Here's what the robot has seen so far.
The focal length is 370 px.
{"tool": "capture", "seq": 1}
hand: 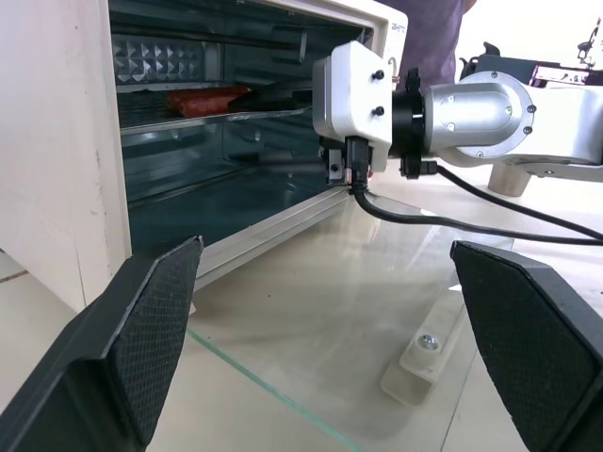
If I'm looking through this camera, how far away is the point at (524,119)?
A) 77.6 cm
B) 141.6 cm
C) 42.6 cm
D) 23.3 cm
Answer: D
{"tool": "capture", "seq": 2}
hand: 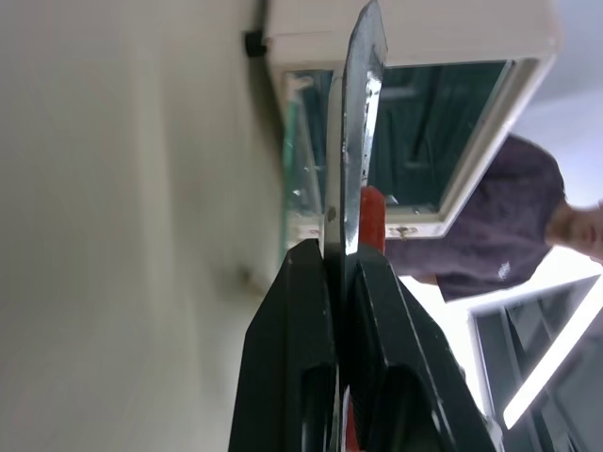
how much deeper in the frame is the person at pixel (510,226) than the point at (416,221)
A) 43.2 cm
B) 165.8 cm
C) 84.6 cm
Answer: A
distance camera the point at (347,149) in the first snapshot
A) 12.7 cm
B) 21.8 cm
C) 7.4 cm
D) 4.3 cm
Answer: B
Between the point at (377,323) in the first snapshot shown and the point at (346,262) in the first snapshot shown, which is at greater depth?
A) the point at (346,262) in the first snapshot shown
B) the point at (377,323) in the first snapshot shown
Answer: A
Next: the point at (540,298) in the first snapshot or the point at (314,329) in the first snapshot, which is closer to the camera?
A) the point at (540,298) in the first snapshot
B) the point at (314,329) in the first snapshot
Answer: A
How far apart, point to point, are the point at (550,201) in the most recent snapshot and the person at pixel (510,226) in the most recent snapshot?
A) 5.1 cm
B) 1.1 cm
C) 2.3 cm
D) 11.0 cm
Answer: D
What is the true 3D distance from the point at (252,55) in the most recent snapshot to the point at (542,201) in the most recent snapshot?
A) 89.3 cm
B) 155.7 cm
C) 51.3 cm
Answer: A
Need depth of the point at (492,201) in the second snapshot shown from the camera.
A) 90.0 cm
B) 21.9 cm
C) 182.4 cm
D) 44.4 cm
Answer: A
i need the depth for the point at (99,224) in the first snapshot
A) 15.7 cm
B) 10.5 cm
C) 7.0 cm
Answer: A
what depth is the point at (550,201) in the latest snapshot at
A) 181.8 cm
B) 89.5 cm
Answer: B
